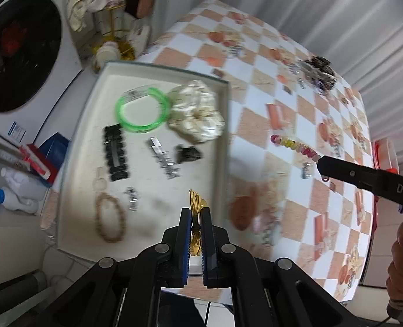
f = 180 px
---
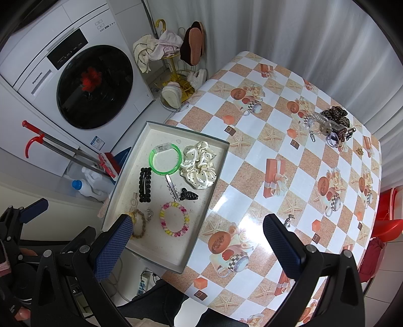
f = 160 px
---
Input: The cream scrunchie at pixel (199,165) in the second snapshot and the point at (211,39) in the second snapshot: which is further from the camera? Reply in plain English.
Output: Of the cream scrunchie at pixel (199,165) in the second snapshot and the point at (211,39) in the second snapshot, the more remote from the camera is the point at (211,39) in the second snapshot.
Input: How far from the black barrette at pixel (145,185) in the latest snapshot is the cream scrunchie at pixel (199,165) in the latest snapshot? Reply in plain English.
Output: Taking depth into account, the cream scrunchie at pixel (199,165) in the latest snapshot and the black barrette at pixel (145,185) in the latest snapshot are 130 mm apart.
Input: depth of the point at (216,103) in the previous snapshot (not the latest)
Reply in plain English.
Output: The scene depth at the point at (216,103) in the previous snapshot (not the latest) is 295 mm.
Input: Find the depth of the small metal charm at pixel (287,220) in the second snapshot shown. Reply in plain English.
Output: Judging by eye, the small metal charm at pixel (287,220) in the second snapshot shown is 294 mm from the camera.
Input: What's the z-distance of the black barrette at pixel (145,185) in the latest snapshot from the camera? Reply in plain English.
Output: The range from the camera to the black barrette at pixel (145,185) in the latest snapshot is 336 mm.
